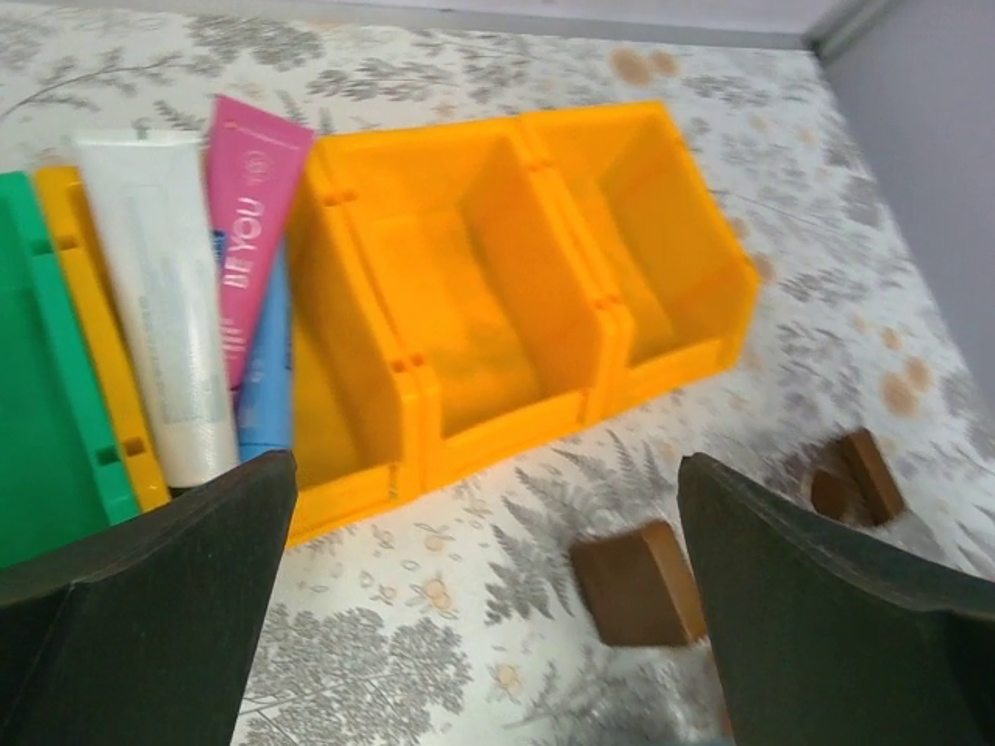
**The white toothpaste tube located at x=139, y=167 — left of the gripper or not?**
yes

**How deep is the white toothpaste tube located at x=139, y=167 relative to the fingertips, in the gripper's pointing direction in meters? Roughly is fine.**
0.17 metres

